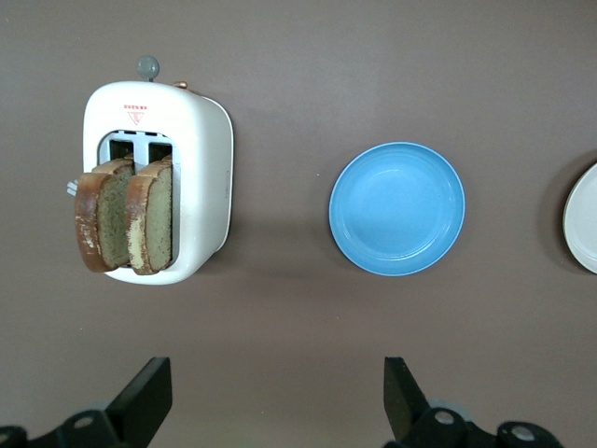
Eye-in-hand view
Measured from the camera, is the slice closer or farther than the blue plate near (396, 203)?
Answer: closer
Is the slice to the left or right of the blue plate near (396, 203) in the image?
Answer: left
